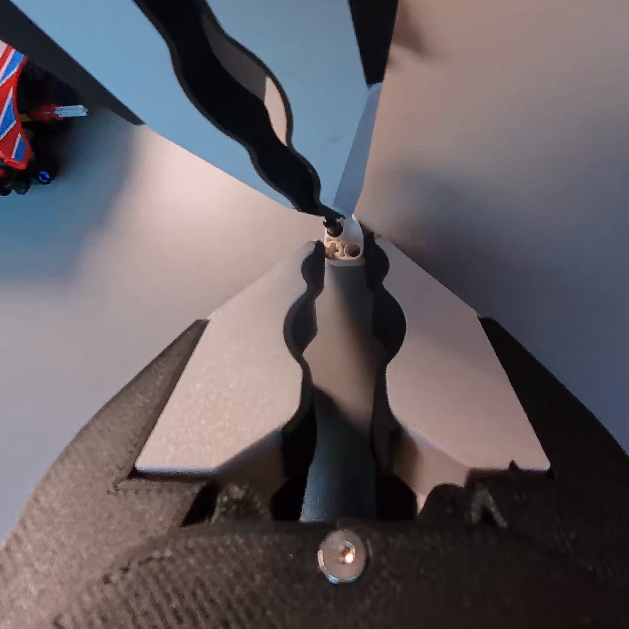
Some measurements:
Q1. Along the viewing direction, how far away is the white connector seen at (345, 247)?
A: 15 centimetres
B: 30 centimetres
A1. A

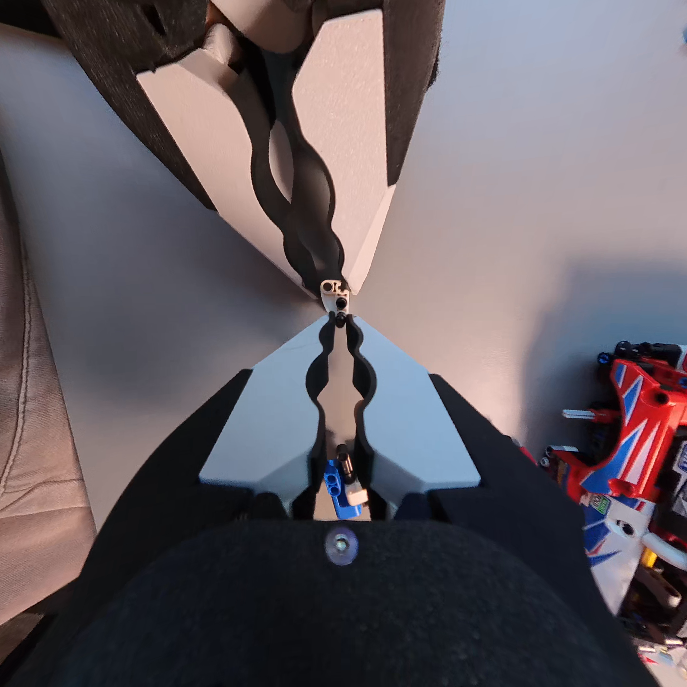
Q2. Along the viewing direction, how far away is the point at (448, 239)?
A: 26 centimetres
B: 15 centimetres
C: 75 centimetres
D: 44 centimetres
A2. B

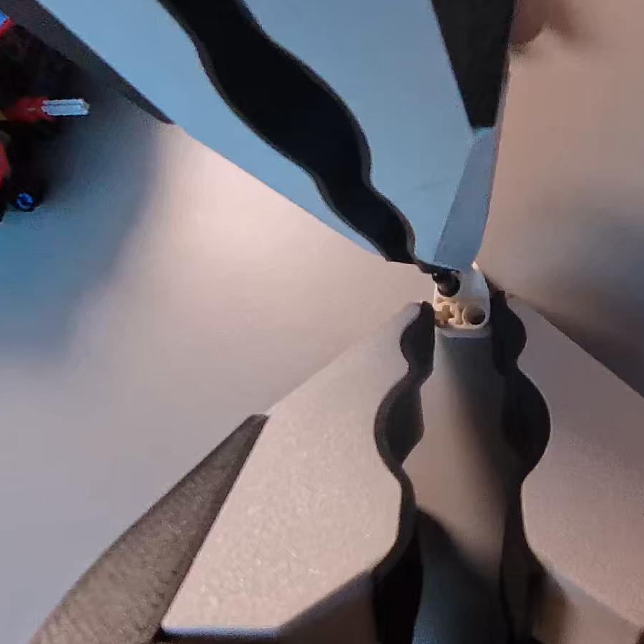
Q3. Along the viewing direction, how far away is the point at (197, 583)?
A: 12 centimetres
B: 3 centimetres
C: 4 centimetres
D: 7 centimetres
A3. D

